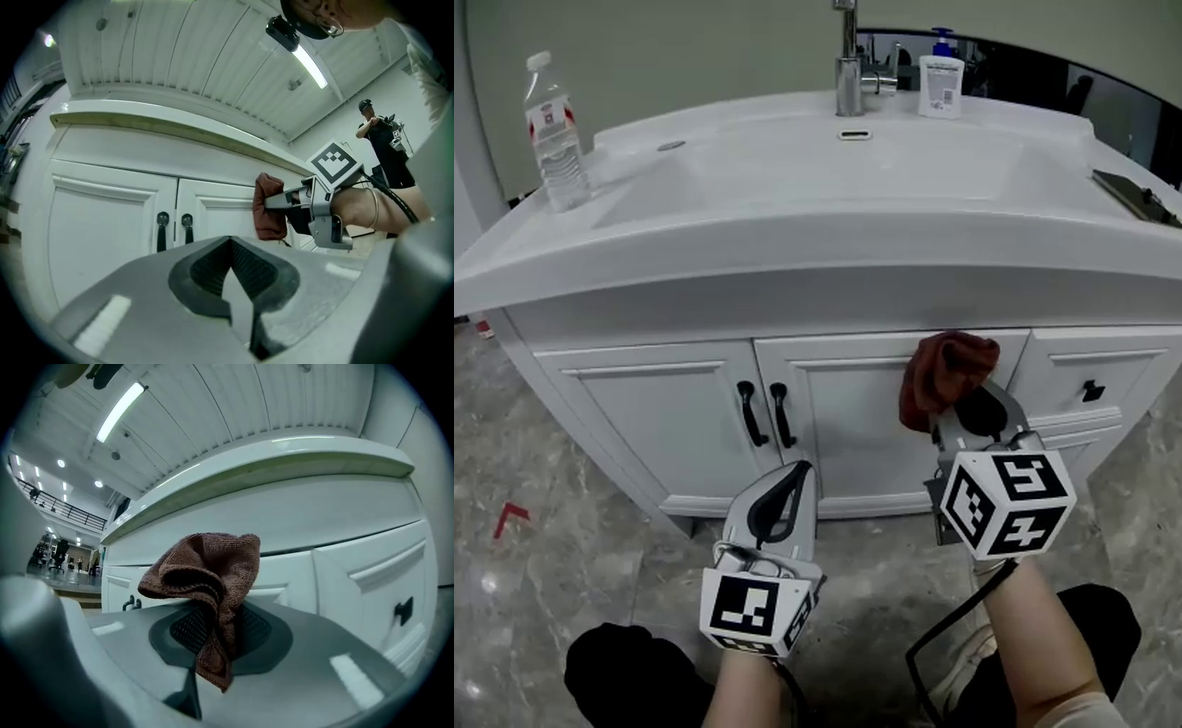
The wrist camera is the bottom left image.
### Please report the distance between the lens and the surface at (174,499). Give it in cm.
Maybe 15.0 cm.

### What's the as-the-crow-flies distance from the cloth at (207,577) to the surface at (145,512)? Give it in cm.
The distance is about 18.7 cm.

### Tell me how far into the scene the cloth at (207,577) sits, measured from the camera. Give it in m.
About 0.077 m.

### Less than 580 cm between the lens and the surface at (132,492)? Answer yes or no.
yes

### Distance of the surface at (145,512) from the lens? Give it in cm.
Somewhere near 17.2 cm.

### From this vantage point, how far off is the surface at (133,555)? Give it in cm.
Estimated at 20.6 cm.

